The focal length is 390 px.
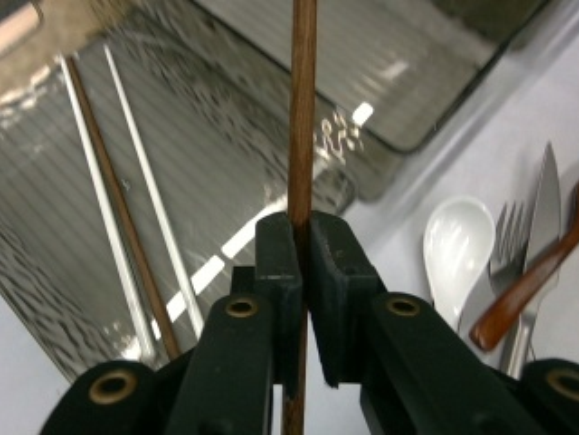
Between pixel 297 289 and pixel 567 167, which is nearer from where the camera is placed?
pixel 297 289

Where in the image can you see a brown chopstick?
(299,109)

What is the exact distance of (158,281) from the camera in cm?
24.8

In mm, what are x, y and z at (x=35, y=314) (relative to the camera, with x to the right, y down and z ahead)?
(-120, 46, 178)

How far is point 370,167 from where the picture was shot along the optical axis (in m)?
0.23

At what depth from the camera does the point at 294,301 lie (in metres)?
0.08

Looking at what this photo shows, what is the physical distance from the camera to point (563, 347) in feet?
0.81

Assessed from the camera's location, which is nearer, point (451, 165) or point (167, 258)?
point (167, 258)

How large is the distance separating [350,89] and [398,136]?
5.2cm

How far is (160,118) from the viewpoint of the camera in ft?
0.94

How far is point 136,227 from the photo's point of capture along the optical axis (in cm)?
25.9

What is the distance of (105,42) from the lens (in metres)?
0.31

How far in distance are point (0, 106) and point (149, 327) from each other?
0.21 metres

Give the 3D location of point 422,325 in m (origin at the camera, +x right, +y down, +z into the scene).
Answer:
(0.022, 0.018, 0.067)

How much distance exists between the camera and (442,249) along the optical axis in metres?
0.25

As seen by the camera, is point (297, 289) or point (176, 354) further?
point (176, 354)

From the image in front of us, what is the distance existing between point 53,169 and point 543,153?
353 mm

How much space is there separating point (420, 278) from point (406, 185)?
0.07m
